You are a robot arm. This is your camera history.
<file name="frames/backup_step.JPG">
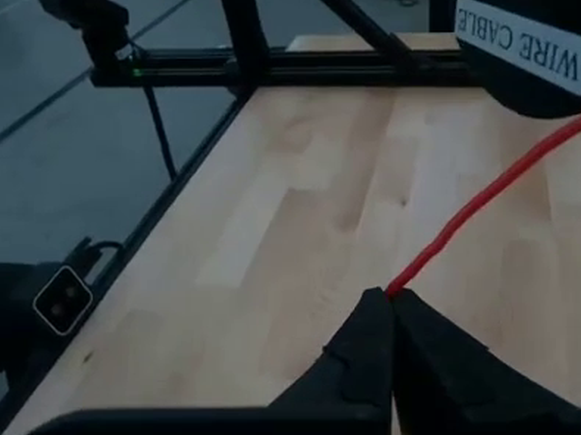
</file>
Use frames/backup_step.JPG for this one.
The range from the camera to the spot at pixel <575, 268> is 36 cm.
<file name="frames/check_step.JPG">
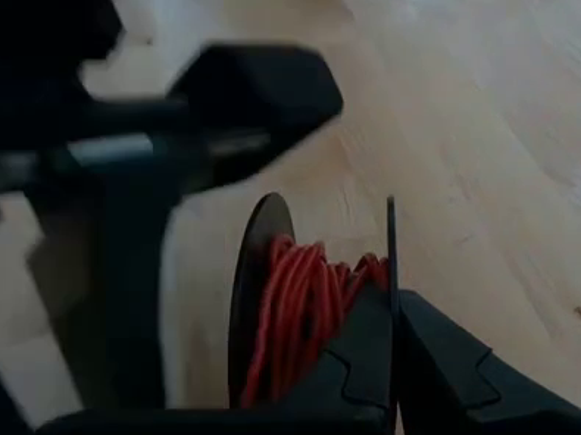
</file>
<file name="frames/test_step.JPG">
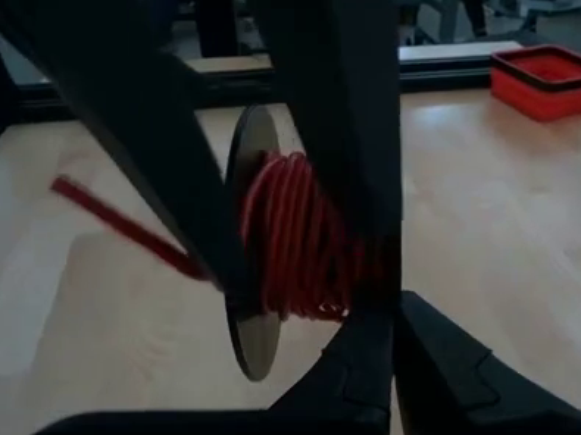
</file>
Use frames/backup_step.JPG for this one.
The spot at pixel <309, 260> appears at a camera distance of 42 cm.
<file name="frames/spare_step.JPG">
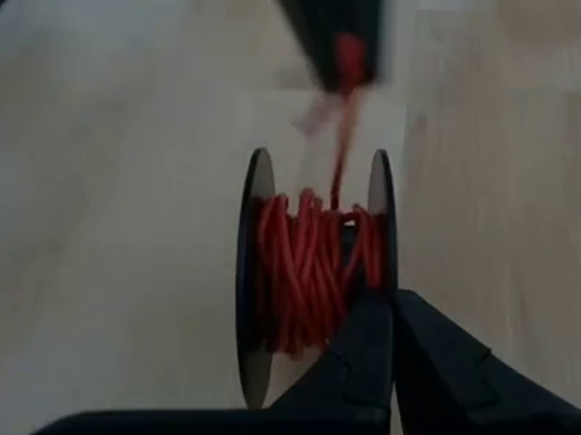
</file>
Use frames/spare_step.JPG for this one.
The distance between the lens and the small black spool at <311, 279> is 11 cm.
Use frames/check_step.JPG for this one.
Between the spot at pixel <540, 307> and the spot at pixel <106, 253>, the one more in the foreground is the spot at pixel <106, 253>.
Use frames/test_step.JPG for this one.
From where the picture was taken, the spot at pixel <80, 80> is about 6 cm away.
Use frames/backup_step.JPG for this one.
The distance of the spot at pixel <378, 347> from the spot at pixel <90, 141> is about 248 cm.
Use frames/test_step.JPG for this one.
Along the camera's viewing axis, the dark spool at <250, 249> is 11 cm out.
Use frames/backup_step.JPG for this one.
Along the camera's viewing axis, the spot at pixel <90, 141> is 234 cm out.
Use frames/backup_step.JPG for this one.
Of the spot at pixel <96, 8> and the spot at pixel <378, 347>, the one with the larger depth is the spot at pixel <96, 8>.
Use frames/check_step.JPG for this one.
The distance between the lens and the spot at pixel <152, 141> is 10 cm.
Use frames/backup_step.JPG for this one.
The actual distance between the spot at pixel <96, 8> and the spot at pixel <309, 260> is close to 54 cm.
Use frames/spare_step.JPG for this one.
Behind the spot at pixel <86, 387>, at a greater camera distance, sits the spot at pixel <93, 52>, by 11 cm.
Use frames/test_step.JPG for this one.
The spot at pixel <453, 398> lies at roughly 6 cm from the camera.
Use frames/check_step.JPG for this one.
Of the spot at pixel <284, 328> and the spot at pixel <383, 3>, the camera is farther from the spot at pixel <383, 3>.
